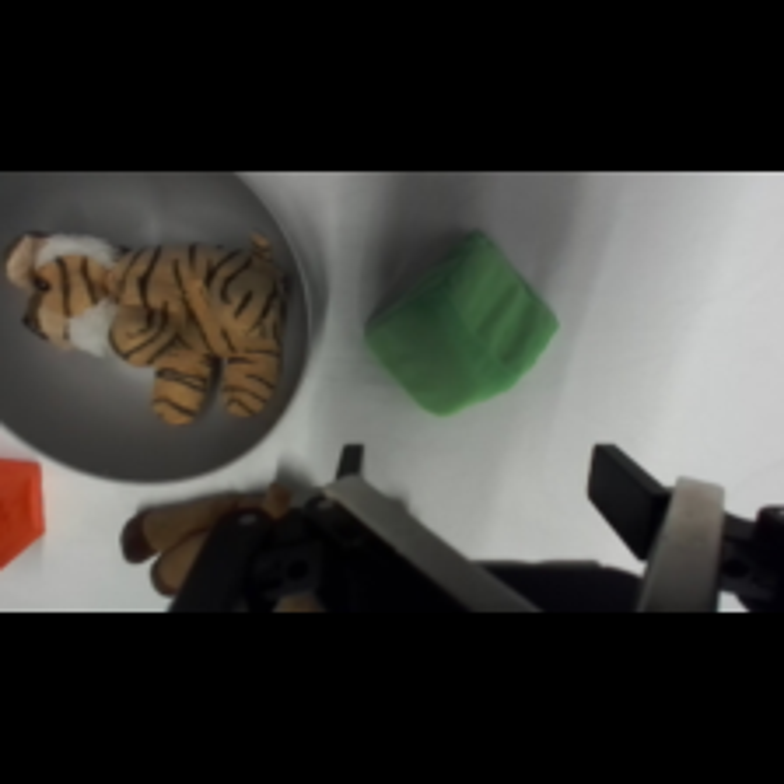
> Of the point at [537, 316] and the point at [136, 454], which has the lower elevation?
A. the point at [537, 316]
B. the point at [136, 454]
A
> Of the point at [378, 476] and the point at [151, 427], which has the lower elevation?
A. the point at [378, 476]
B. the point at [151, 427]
A
